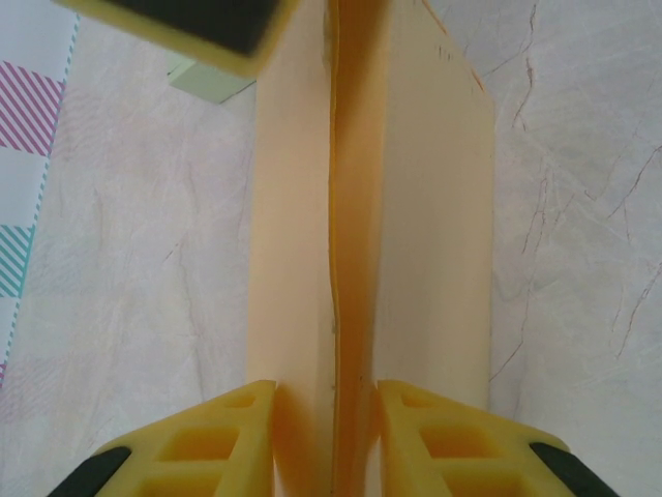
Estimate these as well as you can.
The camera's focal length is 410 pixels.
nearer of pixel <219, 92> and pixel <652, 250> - Pixel <652, 250>
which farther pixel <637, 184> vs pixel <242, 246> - Pixel <242, 246>
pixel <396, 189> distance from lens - 10.3 centimetres
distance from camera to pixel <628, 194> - 14.6 centimetres
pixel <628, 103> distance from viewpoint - 14.8 centimetres
